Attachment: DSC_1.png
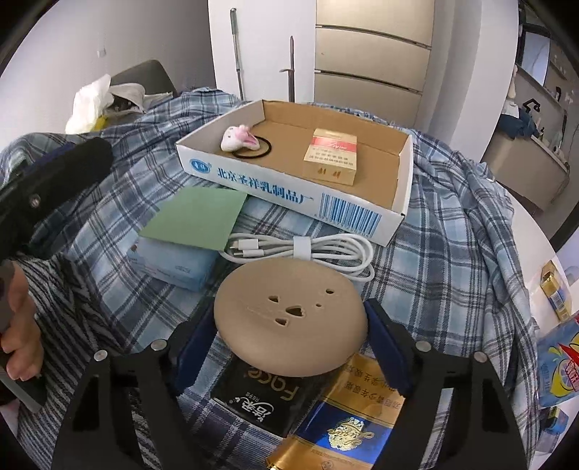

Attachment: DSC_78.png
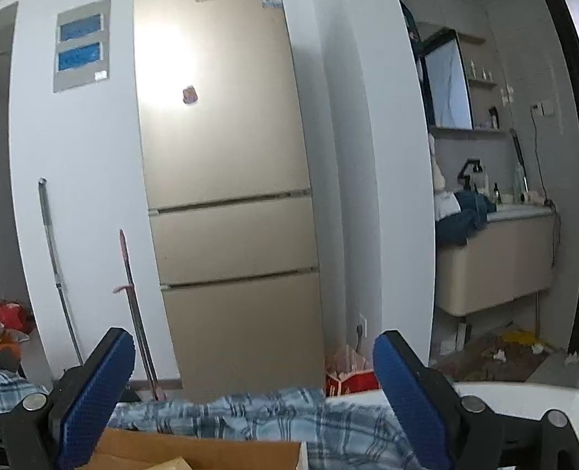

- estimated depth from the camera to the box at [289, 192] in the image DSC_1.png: 18 cm.
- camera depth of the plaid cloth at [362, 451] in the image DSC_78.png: 27 cm.
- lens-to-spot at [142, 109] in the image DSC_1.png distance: 34 cm.
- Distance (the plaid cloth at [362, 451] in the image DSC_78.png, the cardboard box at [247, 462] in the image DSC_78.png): 11 cm.
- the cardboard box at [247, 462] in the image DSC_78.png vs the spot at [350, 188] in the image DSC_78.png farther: The spot at [350, 188] in the image DSC_78.png.
